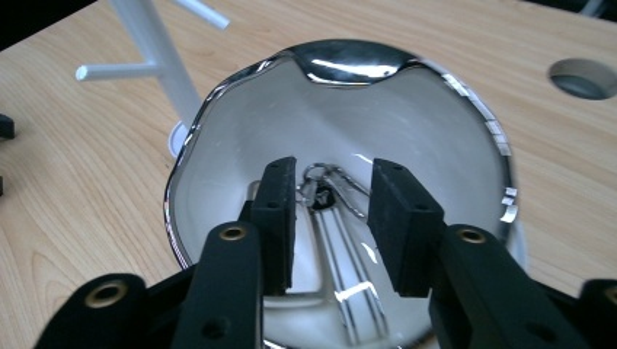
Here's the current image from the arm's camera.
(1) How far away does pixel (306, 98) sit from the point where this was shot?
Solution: Around 6.1 in.
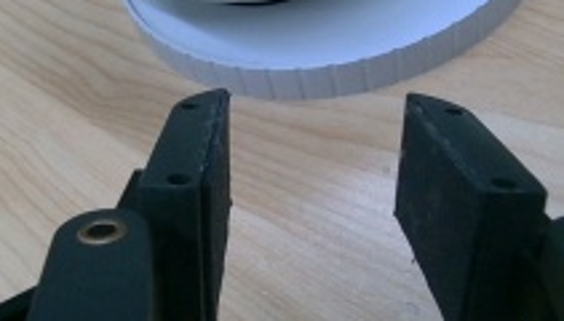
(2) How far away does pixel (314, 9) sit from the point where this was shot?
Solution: Around 7.6 in.
